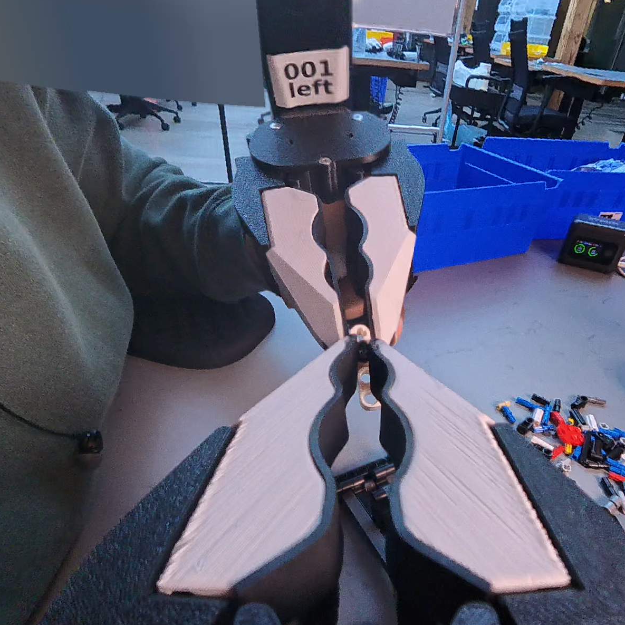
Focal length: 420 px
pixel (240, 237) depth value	351 millimeters.
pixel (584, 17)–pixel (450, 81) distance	3693 millimeters.
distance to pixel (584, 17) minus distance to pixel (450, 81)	2335 millimeters.
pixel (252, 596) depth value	58 millimeters.
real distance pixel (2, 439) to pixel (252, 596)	213 millimeters.
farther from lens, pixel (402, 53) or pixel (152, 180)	Pixel (402, 53).
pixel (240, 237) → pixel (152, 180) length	120 millimeters.
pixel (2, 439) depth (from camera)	219 millimeters.
